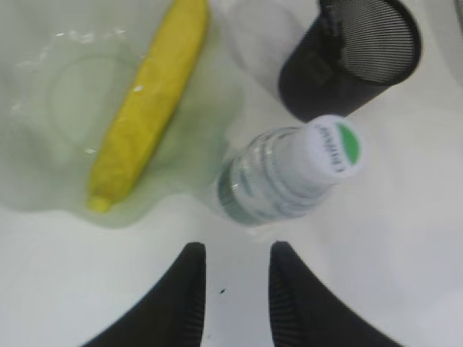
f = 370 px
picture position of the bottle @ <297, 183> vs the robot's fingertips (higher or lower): higher
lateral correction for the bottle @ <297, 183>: right
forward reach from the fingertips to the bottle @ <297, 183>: 6.5 centimetres
